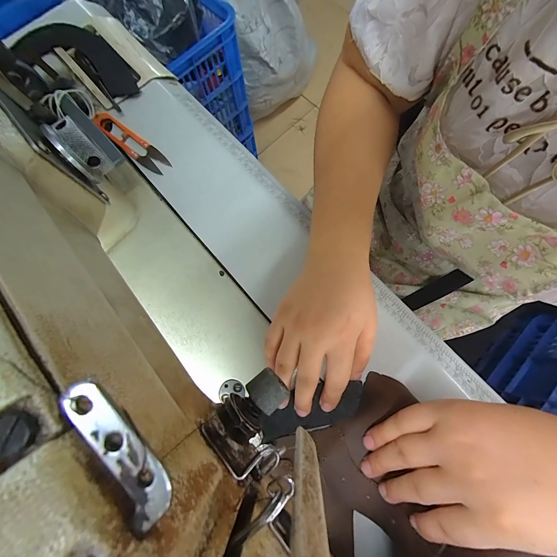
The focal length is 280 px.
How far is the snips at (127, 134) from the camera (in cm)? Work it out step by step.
Opposite edges: (96, 112), (169, 167)
True size ≈ 11.2 cm
Apparent size = sqrt((169 - 96)^2 + (167 - 112)^2) = 91 px
Depth = focal length * true size / apparent size = 280 * 11.2 / 91 = 34.5 cm
